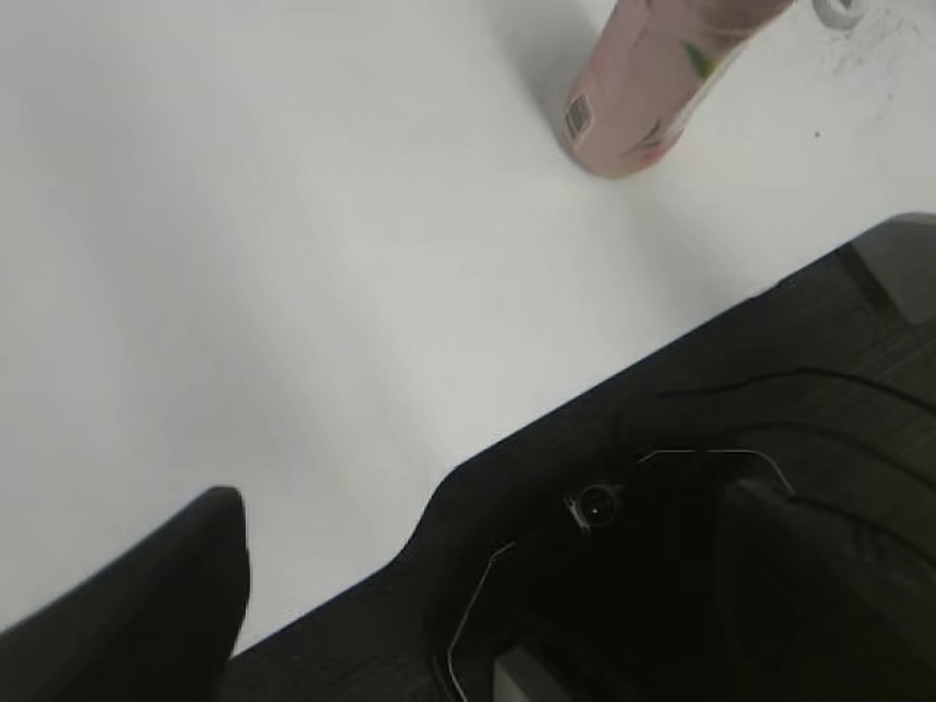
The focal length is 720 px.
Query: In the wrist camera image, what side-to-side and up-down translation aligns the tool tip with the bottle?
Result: 3.2 inches right, then 2.9 inches up
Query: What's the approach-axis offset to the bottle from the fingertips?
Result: 9.5 inches
